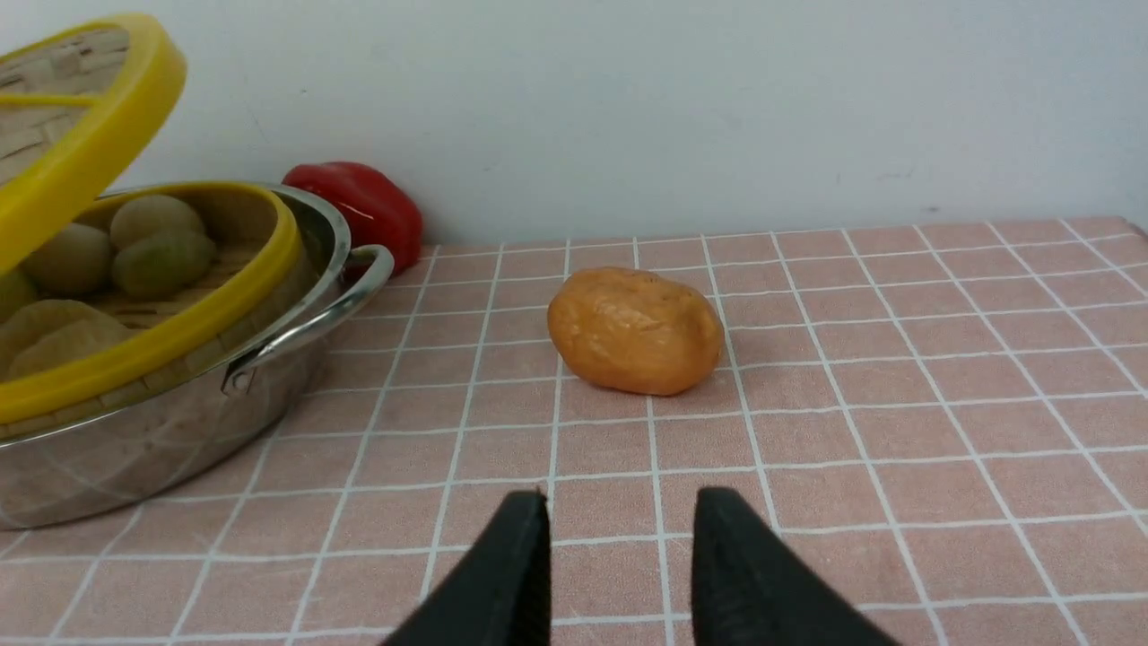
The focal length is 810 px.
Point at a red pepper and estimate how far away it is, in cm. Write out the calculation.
Pixel: (363, 206)
Edges: (316, 164), (420, 252)
Size in pixels = sqrt((420 - 316)^2 + (252 - 164)^2) = 136 px
True size ≈ 8.6 cm
Depth = focal length * true size / size in pixels = 810 * 8.6 / 136 = 51.2 cm
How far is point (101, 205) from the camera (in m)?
0.490
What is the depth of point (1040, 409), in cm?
38.1
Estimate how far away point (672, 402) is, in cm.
40.9
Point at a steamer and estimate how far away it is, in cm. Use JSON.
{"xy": [193, 315], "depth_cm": 35.7}
